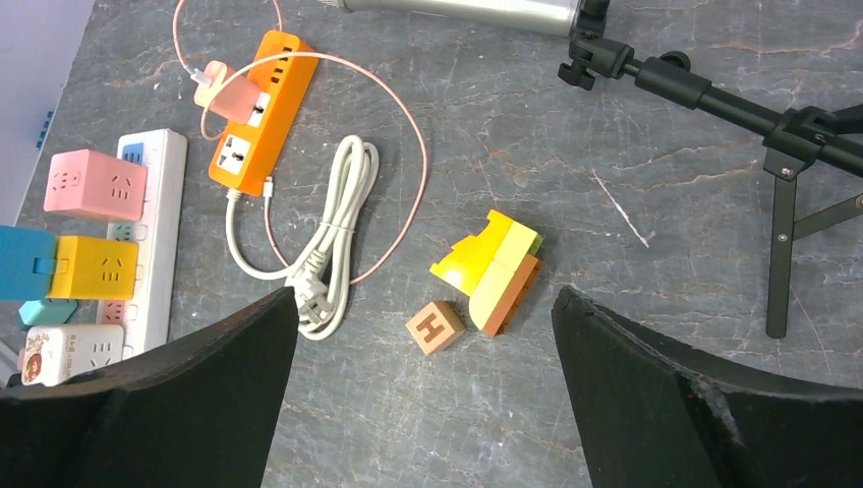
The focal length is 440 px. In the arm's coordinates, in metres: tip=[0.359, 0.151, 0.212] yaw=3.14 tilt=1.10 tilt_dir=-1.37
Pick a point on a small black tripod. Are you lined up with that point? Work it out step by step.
Small black tripod: pixel (801, 132)
Where the gripper would land, going straight down: (517, 308)
Offset right in the picture ≈ 0.162 m
Offset up in the picture ≈ 0.090 m
Picture right, in the arm's axes = (cos(yaw), sin(yaw)) = (cos(3.14), sin(3.14)) = (-1.000, 0.002)
Picture up, in the arm's axes = (-sin(yaw), cos(yaw)) = (-0.002, -1.000)
Move = offset right × picture right + offset up × picture up = 0.162 × (-1.000, 0.002) + 0.090 × (-0.002, -1.000) = (-0.162, -0.090) m
Target = tip + move = (0.359, 0.151) + (-0.162, -0.090) = (0.197, 0.061) m
Distance to move = √((-0.162)² + (-0.090)²) = 0.185 m
Lined up (within 0.02 m)? 0.185 ≥ 0.02, so no
